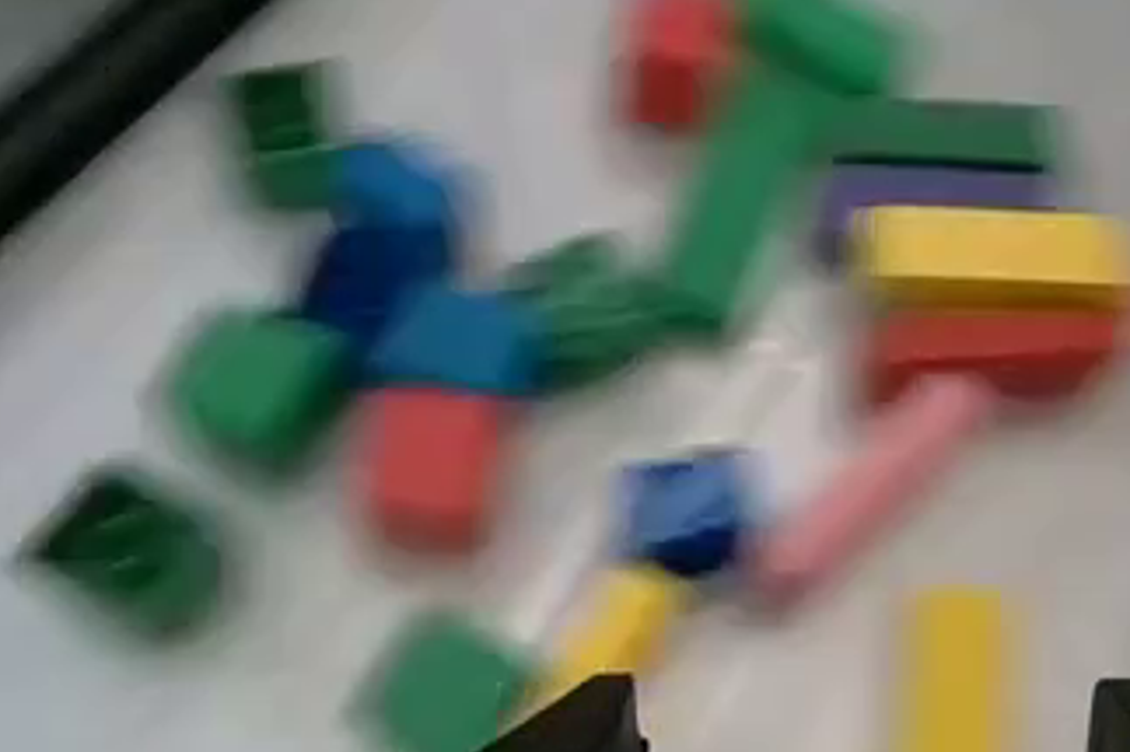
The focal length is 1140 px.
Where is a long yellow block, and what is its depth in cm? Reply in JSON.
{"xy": [949, 739], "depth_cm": 27.7}
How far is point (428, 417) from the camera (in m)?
0.275
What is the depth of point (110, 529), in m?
0.261
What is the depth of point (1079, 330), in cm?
31.8
